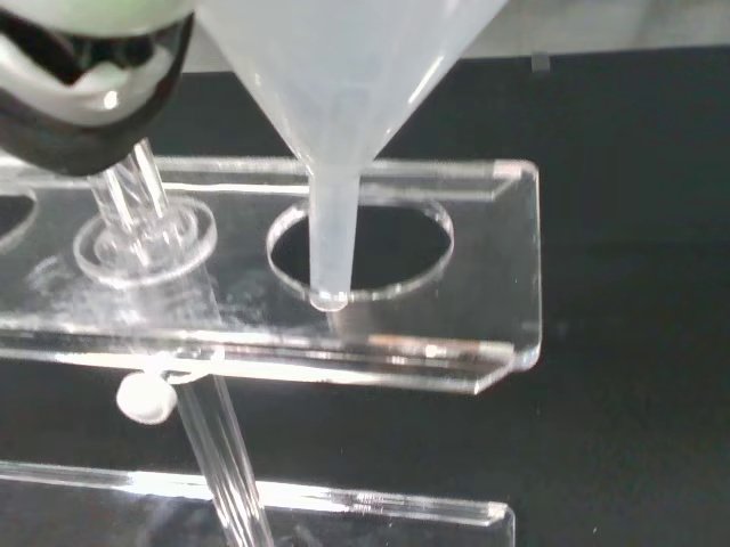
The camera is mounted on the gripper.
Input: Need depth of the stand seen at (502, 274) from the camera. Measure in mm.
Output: The camera sees the stand seen at (502, 274) at a depth of 156 mm.
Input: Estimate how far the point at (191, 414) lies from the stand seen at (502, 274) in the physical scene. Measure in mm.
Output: The 3D distance between the stand seen at (502, 274) and the point at (191, 414) comes to 107 mm.
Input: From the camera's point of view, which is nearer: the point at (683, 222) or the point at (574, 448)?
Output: For the point at (683, 222) versus the point at (574, 448), closer to the camera is the point at (574, 448).
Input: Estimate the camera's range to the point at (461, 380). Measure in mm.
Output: In this image, the depth of the point at (461, 380) is roughly 141 mm.
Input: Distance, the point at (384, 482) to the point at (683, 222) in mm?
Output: The point at (683, 222) lies at a distance from the point at (384, 482) of about 281 mm.
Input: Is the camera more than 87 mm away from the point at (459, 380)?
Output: yes
